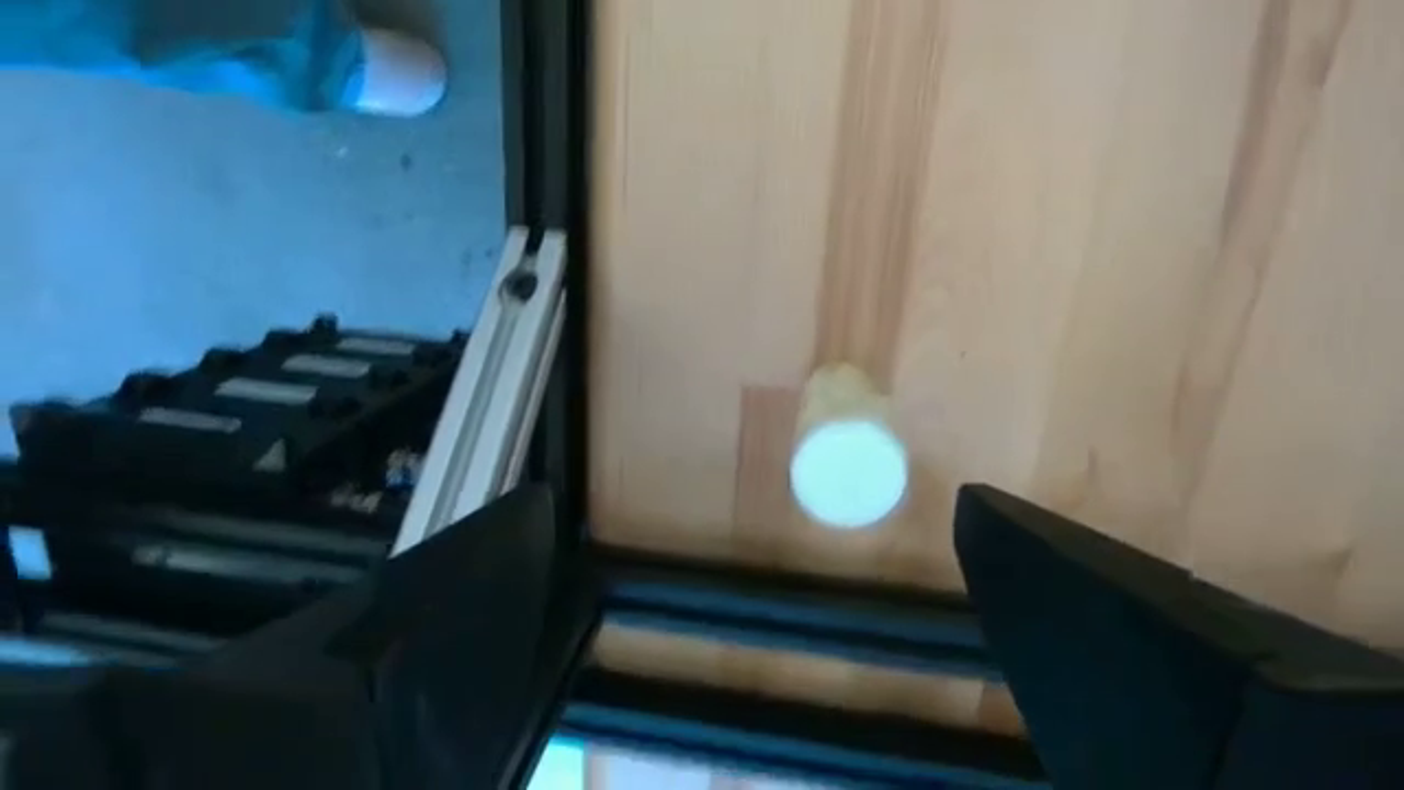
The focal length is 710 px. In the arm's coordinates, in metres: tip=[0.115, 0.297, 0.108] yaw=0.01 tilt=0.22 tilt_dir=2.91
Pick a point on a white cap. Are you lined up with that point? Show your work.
White cap: pixel (850, 453)
Going straight down, the gripper lands at: (815, 338)
Gap right in the picture: about 0.012 m
Gap up in the picture: about -0.011 m
Picture right, in the arm's axes = (cos(yaw), sin(yaw)) = (cos(0.01), sin(0.01)) = (1.000, 0.010)
Picture up, in the arm's axes = (-sin(yaw), cos(yaw)) = (-0.010, 1.000)
Move = gap right * picture right + gap up * picture up = 0.012 * (1.000, 0.010) + (-0.011) * (-0.010, 1.000) = (0.012, -0.011) m
New position = tip + move = (0.115, 0.297) + (0.012, -0.011) = (0.127, 0.286) m
Length of the move = sqrt(0.012^2 + (-0.011)^2) = 0.016 m
Lined up (within 0.02 m)? 0.016 < 0.02, so yes
